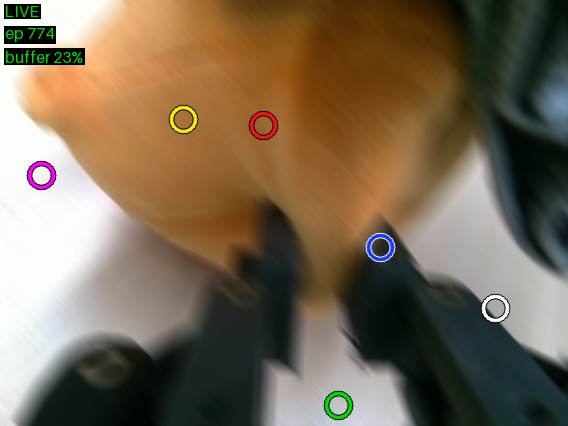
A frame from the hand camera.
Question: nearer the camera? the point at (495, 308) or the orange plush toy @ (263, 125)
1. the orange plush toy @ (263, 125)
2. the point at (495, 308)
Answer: 1

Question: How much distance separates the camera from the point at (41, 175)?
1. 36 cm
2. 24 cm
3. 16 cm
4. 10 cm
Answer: 3

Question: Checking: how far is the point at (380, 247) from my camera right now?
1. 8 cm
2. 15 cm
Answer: 1

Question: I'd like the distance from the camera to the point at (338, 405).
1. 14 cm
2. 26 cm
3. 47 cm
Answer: 1

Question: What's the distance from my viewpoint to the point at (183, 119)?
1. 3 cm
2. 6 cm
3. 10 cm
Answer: 3

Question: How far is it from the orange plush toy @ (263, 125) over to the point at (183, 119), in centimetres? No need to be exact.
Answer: 2 cm

